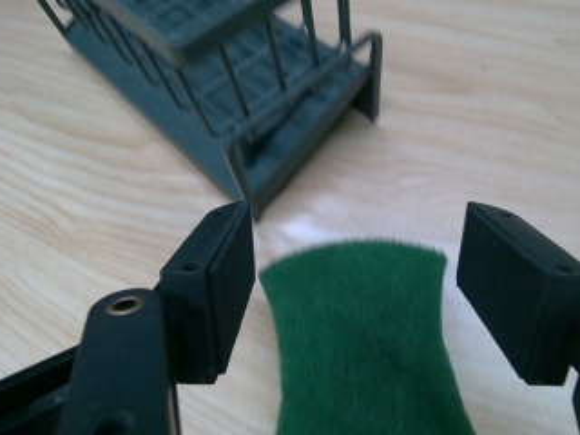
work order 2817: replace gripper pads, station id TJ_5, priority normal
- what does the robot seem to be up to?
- it looks like the gripper is lined up around a fuzzy green pad, maybe to pick it up or just after letting it go.
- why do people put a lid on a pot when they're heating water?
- the lid keeps heat and steam in, so the water boils faster.
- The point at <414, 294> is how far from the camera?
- 0.143 m
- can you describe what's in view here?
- a fuzzy green pad sits between two black gripper fingers at the bottom of the view. behind it, towards the upper left, is a dark grey-green rack with thin bars. everything is on a pale wood-grain surface.
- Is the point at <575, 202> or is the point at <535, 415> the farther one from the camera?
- The point at <575, 202>
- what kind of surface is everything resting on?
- it's a light surface with a wood-grain look.
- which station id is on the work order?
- TJ_5
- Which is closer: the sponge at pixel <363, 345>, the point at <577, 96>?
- The sponge at pixel <363, 345>
